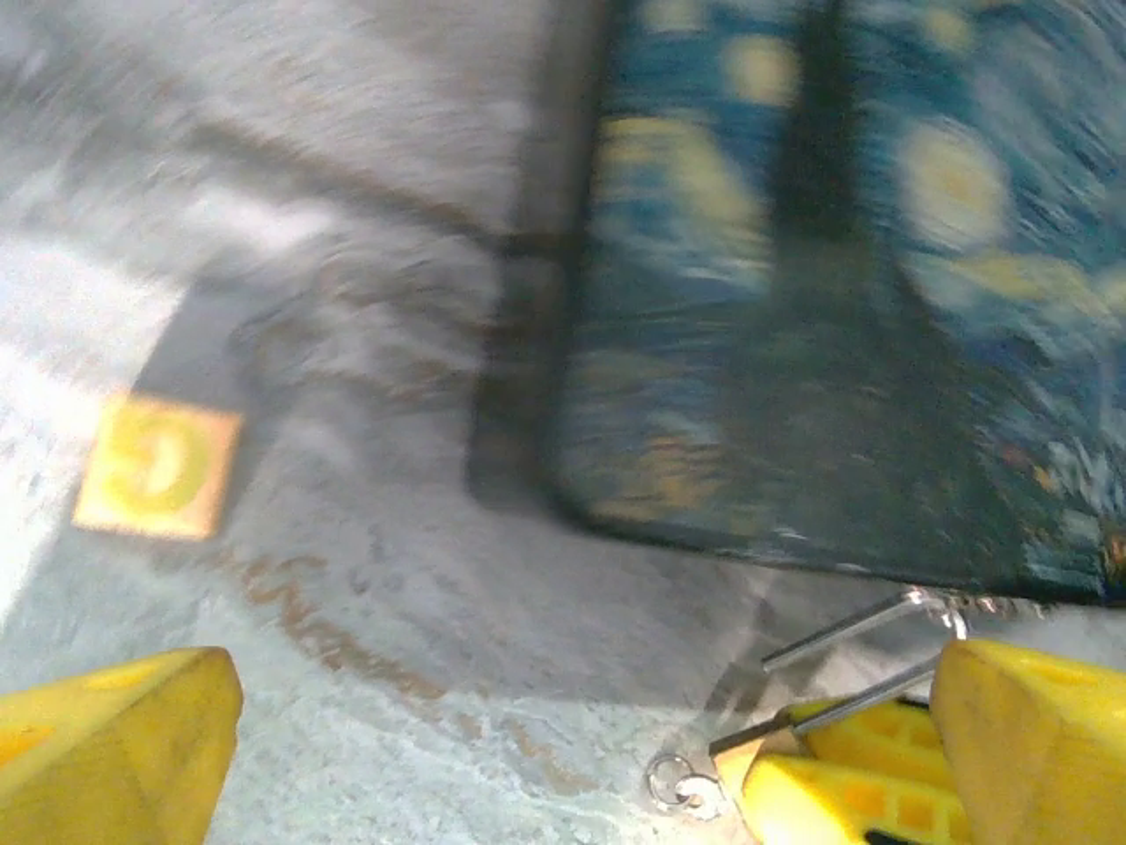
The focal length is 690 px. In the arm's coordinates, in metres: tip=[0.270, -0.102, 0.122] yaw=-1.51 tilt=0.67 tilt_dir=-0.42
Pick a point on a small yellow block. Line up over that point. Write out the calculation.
Small yellow block: at (159, 470)
Spot straight below the gripper: (447, 597)
Offset right in the picture ~ -0.071 m
Offset up in the picture ~ 0.033 m
Picture right, in the arm's axes = (cos(yaw), sin(yaw)) = (cos(-1.51), sin(-1.51)) = (0.061, -0.998)
Picture up, in the arm's axes = (-sin(yaw), cos(yaw)) = (0.998, 0.061)
Move = offset right * picture right + offset up * picture up = -0.071 * (0.061, -0.998) + 0.033 * (0.998, 0.061) = (0.029, 0.073) m
Target = tip + move = (0.270, -0.102) + (0.029, 0.073) = (0.299, -0.029) m
Distance to move = sqrt(0.029**2 + 0.073**2) = 0.079 m
Lined up before the move (within 0.02 m)? 0.079 >= 0.02, so no
